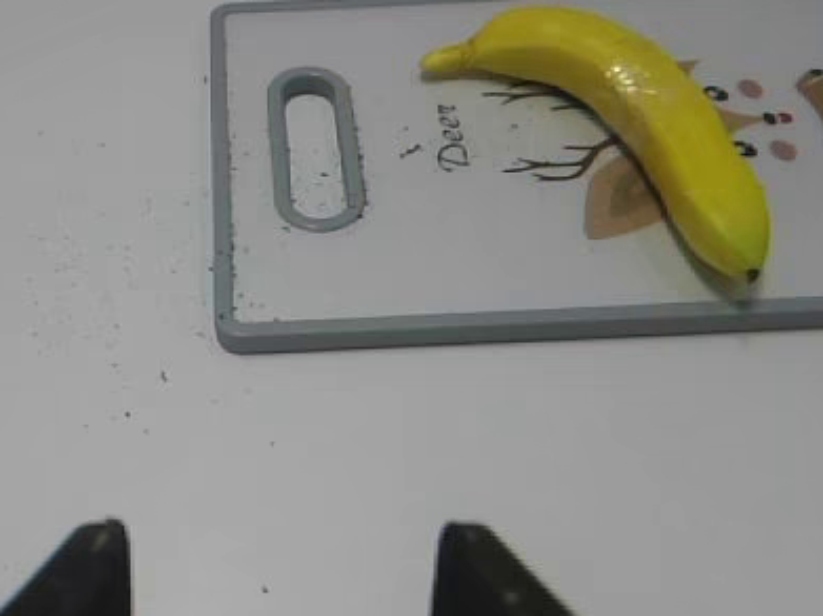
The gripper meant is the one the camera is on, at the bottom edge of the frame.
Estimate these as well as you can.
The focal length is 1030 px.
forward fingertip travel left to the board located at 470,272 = 12.1 in.
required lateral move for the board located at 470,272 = Right.
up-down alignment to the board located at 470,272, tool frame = 2.2 in down.
